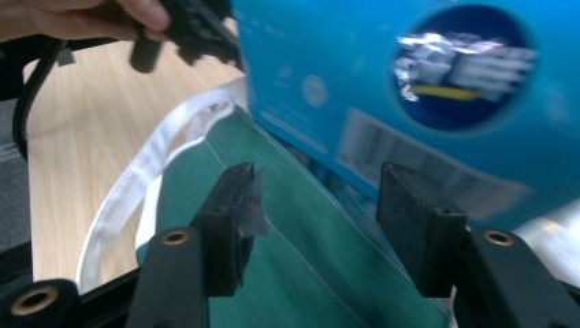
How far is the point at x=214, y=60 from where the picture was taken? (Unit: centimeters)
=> Somewhere near 42.8 cm.
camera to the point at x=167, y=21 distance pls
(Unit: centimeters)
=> Roughly 21.7 cm.
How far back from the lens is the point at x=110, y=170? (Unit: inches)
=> 11.8 in, roughly.
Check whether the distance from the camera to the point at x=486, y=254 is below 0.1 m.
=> Yes.
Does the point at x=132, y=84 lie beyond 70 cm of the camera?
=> No.
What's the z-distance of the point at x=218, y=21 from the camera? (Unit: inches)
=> Looks like 8.8 in.
